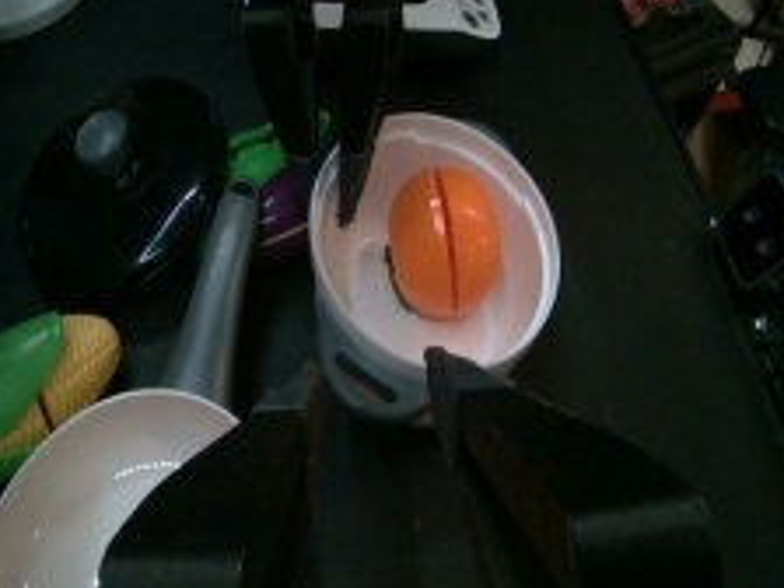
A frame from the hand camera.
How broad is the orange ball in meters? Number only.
0.057
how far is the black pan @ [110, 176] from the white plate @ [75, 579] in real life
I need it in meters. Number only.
0.148
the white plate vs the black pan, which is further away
black pan
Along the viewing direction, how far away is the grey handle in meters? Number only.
0.262
